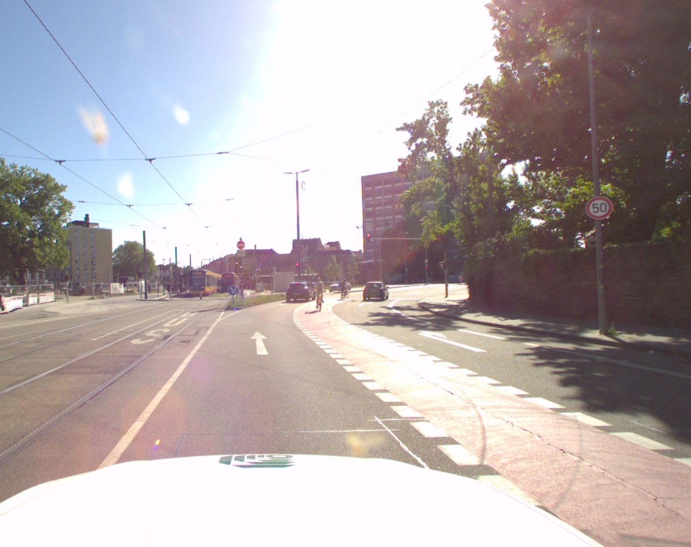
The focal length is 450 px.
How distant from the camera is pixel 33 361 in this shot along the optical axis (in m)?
8.29

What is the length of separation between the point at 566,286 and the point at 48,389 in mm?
17735

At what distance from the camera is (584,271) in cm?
1784

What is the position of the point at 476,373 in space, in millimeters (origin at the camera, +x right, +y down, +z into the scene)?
(2038, 1639, 8107)

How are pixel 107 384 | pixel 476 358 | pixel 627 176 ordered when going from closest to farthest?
pixel 107 384 < pixel 476 358 < pixel 627 176

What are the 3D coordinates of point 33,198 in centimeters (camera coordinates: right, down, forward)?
(-5048, -1205, 6492)

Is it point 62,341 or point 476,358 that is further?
point 62,341

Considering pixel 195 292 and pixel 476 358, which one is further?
pixel 195 292

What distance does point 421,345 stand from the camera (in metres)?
11.5

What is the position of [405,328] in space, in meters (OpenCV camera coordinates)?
(1.79, 1.82, 15.87)

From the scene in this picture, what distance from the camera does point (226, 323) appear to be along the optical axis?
17241mm

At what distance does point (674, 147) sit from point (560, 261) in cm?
769

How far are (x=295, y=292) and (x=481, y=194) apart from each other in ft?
58.0

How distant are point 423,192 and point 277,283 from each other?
28.4m

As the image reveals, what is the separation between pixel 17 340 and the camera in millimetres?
11717

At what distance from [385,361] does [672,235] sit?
10527mm

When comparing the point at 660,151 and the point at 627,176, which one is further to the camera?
the point at 627,176

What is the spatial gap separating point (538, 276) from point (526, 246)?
3448 millimetres

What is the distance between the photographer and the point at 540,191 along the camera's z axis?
36.2 metres

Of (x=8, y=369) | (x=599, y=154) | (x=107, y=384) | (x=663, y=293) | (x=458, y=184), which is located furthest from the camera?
(x=458, y=184)

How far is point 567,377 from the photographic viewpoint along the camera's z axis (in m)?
8.02

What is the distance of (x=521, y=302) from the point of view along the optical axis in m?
21.7

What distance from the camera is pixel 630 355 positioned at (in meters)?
10.6
